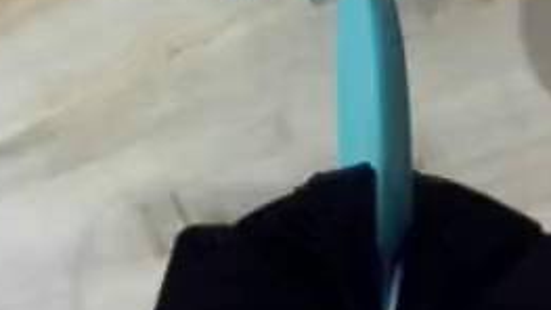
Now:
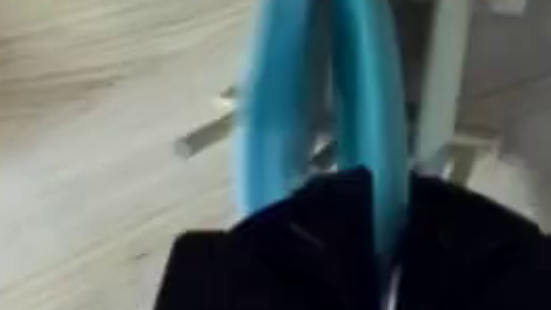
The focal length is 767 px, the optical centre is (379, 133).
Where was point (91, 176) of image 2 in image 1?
out of view
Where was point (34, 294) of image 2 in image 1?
[105, 79]
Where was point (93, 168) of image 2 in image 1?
out of view
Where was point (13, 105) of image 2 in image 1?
out of view
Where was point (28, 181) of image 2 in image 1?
out of view
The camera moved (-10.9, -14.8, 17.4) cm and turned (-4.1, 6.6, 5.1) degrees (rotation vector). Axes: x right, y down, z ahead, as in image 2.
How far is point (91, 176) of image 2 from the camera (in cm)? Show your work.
In image 1: out of view, so can't triangulate
Depth ~ 37.7 cm
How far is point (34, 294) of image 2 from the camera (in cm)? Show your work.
In image 1: (105, 79)
Lens distortion: small
Without the rotation = (105, 79) rotated by (4.1, -6.6, -5.1) degrees = (-8, 49)
Disparity in y = 49 - 294 = -245 px
Pixels from centre = 49 - 133 = -84 px
Depth = (focal length * move down - pixels from centre * move ahead) / disparity = (767 * (-14.8) - (-84) * 17.4) / (-245) = (-11351.6 - (-1461.6)) / (-245) = -9890 / (-245) = 40.4 cm
